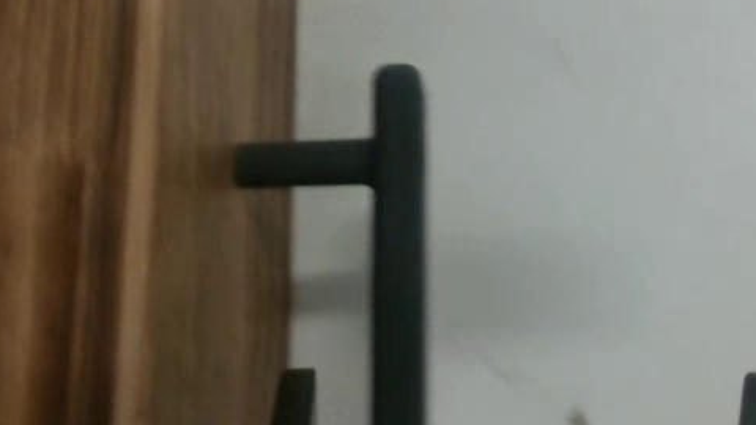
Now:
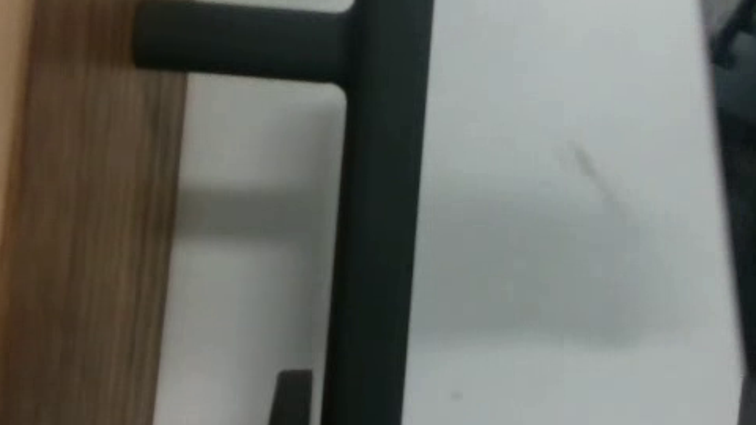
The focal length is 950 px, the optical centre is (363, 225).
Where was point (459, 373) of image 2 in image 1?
out of view
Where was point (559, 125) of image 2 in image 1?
out of view
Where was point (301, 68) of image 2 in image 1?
moved
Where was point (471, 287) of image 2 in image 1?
out of view
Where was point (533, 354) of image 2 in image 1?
out of view
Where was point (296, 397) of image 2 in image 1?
on the gripper
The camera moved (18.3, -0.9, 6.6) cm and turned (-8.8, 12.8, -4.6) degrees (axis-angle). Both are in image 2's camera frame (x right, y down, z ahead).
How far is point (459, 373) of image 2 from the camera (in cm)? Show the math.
Same point in image 1: out of view, so can't triangulate
Depth by eye ≈ 25.2 cm
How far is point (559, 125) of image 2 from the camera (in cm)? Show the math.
Same point in image 1: out of view, so can't triangulate
Depth by eye ≈ 25.5 cm
